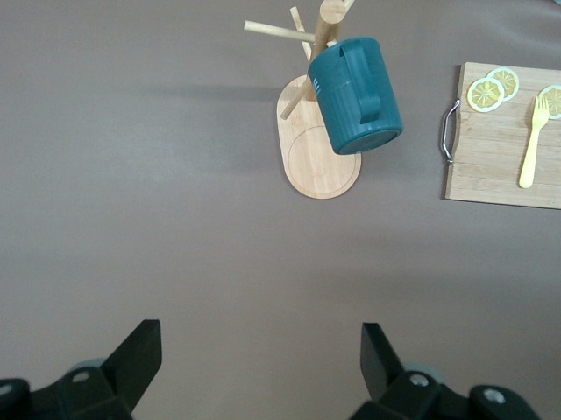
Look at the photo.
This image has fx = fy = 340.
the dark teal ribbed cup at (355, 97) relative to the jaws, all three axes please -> 7.9 cm right / 15.9 cm up / 17.3 cm forward
